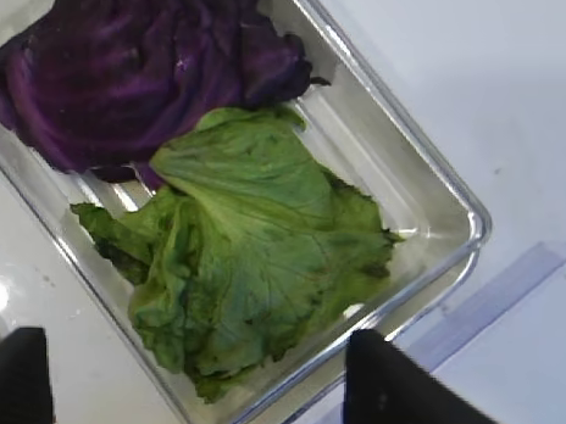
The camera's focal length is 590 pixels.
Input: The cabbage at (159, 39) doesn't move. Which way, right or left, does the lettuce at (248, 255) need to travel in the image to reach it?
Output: left
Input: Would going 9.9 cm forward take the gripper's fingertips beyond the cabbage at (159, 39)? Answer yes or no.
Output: no
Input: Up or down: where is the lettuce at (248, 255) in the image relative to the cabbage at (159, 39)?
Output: down
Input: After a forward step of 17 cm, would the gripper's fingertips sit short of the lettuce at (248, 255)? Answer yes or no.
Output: no
